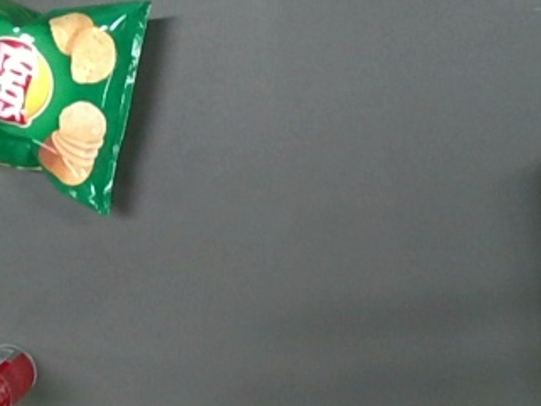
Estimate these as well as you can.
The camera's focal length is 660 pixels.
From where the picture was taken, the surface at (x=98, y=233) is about 59.4 cm away.
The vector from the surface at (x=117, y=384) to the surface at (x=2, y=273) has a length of 14.9 cm.
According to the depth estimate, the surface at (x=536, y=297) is 59.7 cm from the camera.
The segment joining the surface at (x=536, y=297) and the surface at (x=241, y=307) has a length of 27.1 cm.
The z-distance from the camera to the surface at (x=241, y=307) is 59.9 cm.
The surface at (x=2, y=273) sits 59.8 cm from the camera.
